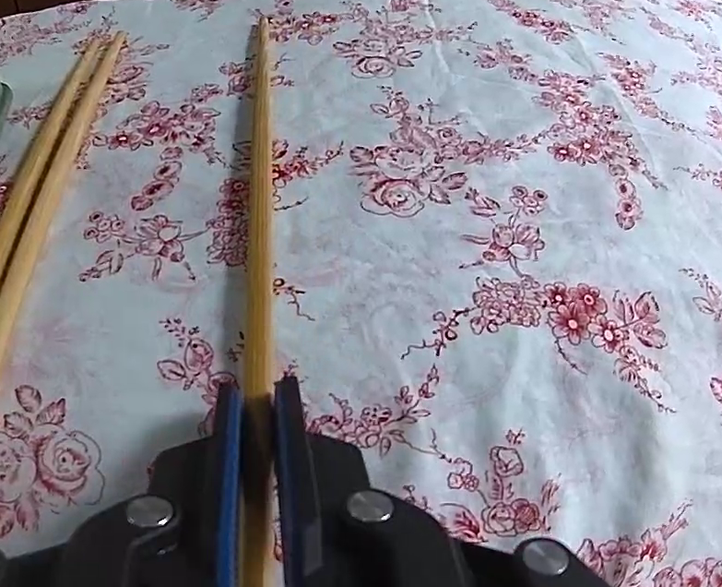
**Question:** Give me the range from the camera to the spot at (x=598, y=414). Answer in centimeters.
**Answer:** 13.3

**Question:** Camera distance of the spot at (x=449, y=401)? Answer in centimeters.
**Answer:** 13.4

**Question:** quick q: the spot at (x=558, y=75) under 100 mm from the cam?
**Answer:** No

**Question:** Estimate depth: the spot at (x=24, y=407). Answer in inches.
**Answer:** 4.8

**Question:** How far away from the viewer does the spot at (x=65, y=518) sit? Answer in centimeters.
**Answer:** 10.7

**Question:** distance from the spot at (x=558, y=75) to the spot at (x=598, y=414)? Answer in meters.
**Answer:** 0.161

